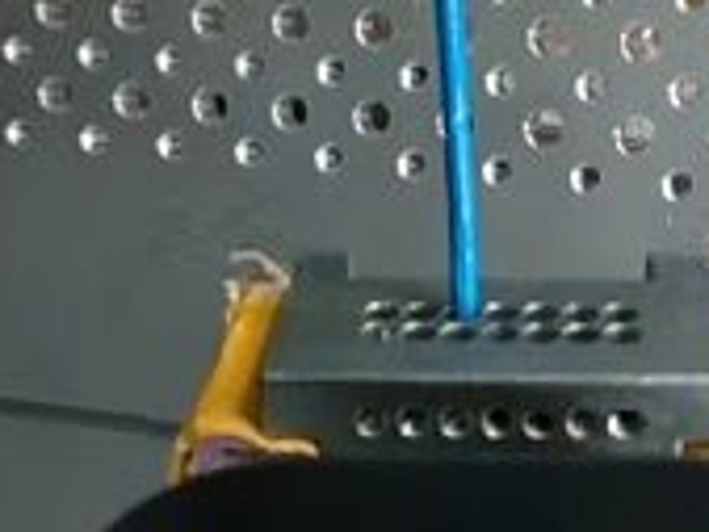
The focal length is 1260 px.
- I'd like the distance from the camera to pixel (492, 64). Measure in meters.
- 0.277 meters
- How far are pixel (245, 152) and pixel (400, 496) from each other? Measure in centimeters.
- 22.4 centimeters
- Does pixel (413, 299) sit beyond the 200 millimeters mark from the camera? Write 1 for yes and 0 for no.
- 0
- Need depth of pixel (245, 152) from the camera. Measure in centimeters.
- 30.3 centimeters
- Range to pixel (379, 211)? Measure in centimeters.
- 29.1 centimeters
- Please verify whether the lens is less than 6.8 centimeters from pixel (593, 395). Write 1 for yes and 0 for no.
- 0
